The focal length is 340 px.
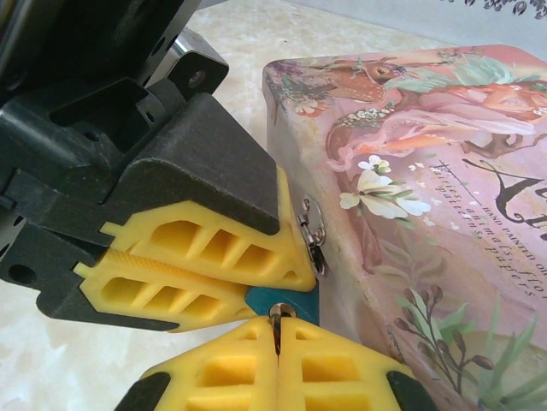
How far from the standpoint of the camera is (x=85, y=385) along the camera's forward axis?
165 millimetres

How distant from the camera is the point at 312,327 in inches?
3.28

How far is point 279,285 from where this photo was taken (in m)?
0.101

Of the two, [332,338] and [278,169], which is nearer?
[332,338]

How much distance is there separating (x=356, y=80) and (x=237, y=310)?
148 mm

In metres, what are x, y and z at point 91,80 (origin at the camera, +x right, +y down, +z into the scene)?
(-0.039, -0.028, 0.072)

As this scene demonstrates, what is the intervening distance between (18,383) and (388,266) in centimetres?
18.7

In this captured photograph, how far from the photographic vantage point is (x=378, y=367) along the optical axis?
6.5 cm

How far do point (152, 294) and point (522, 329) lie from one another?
0.103 metres

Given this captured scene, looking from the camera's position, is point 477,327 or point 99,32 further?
point 477,327

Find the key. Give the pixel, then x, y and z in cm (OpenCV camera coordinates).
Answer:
[276, 336], at (0.1, 3.1, 8.1)

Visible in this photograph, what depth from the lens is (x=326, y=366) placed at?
72mm

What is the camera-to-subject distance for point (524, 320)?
0.313 feet

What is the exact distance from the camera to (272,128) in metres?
0.200

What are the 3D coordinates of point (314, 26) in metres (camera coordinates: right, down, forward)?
(0.060, -0.272, 0.497)

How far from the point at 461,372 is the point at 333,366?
0.041 metres

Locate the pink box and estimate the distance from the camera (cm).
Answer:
[444, 214], 12.3 cm

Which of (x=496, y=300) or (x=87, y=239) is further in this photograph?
(x=496, y=300)

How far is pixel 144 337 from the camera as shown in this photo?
181 millimetres
